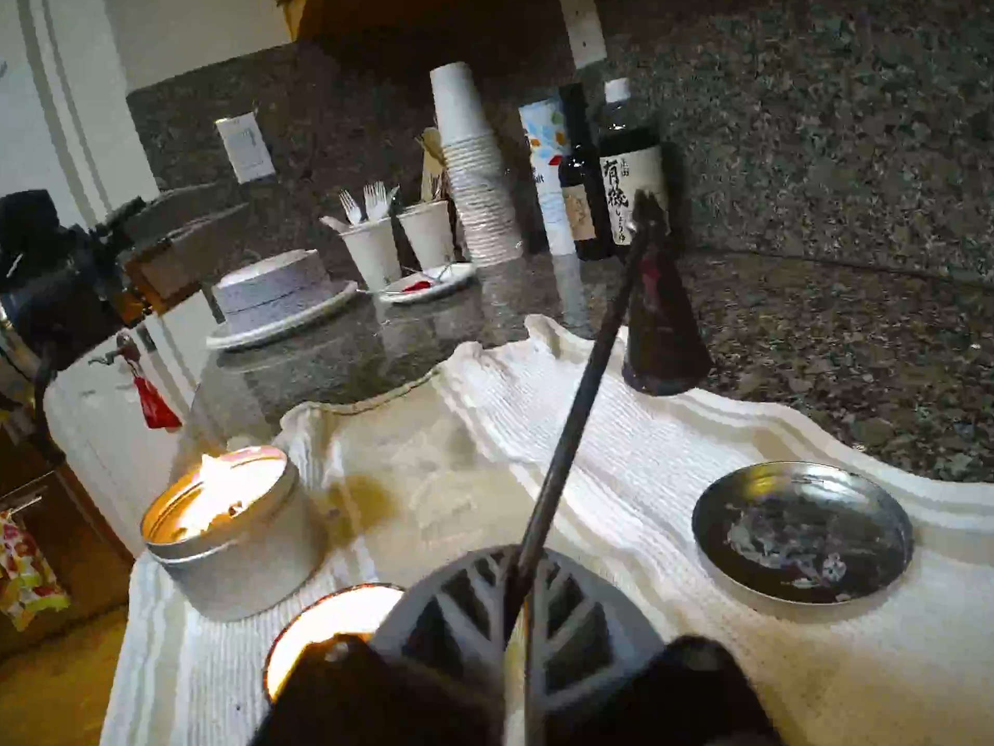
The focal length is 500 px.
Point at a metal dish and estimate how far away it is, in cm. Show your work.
Pixel: (803, 535)
Opposite edges: (694, 534), (912, 544)
Size in pixels = √((912 − 694)² + (544 − 534)²) = 218 px
Actual size ≈ 8.1 cm
Depth = focal length × actual size / size in pixels = 500 × 8.1 / 218 = 18.6 cm
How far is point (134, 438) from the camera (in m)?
1.24
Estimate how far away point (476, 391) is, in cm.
38.3
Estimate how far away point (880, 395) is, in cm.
26.6
